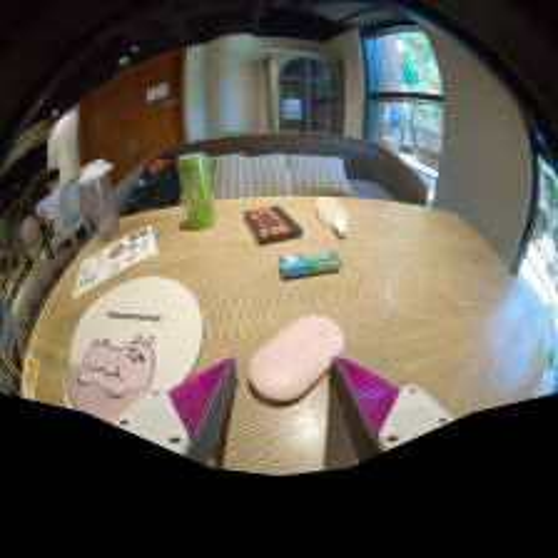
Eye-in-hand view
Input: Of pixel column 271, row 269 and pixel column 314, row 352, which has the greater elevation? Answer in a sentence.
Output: Of pixel column 271, row 269 and pixel column 314, row 352, pixel column 314, row 352 is higher.
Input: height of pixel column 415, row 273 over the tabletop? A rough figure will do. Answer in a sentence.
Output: Pixel column 415, row 273 is 0 mm above the tabletop.
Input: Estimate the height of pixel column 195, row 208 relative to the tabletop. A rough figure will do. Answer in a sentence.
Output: Pixel column 195, row 208 is 48 mm above the tabletop.
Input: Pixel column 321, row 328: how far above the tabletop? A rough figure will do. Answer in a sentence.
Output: Pixel column 321, row 328 is 30 mm above the tabletop.
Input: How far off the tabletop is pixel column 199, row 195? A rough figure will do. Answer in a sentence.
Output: Relative to the tabletop, the height of pixel column 199, row 195 is 73 mm.
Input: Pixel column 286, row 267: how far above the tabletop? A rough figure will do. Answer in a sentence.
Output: Pixel column 286, row 267 is 19 mm above the tabletop.
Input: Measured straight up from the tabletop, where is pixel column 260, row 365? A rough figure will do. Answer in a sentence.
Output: Measured up from the tabletop, pixel column 260, row 365 is at 29 mm.
